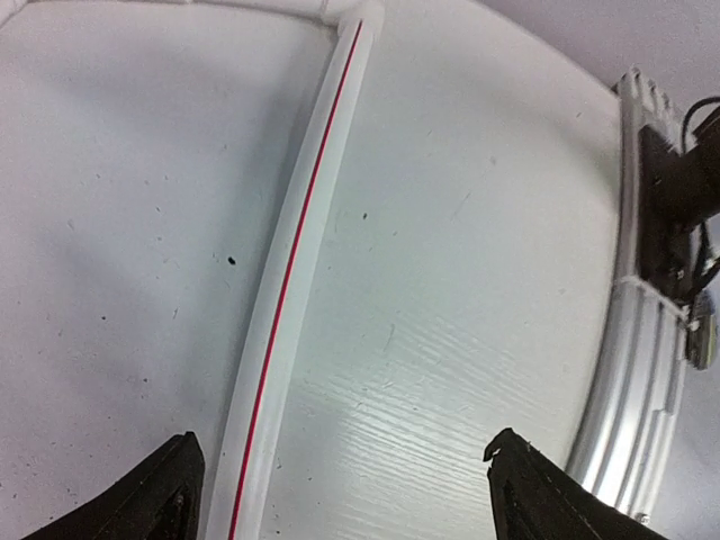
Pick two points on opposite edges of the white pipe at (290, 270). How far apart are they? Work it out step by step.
Real size ~ 2.6 cm
Endpoints: (265, 265), (311, 275)
Apparent size = sqrt((311 - 265)**2 + (275 - 265)**2) = 47 px
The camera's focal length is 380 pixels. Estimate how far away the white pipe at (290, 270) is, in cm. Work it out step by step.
Depth = focal length * real size / apparent size = 380 * 2.6 / 47 = 21.0 cm
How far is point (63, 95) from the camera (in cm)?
22.2
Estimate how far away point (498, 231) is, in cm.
24.7
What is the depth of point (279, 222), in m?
0.218
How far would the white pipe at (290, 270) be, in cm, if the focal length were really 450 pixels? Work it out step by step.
Depth = focal length * real size / apparent size = 450 * 2.6 / 47 = 24.9 cm
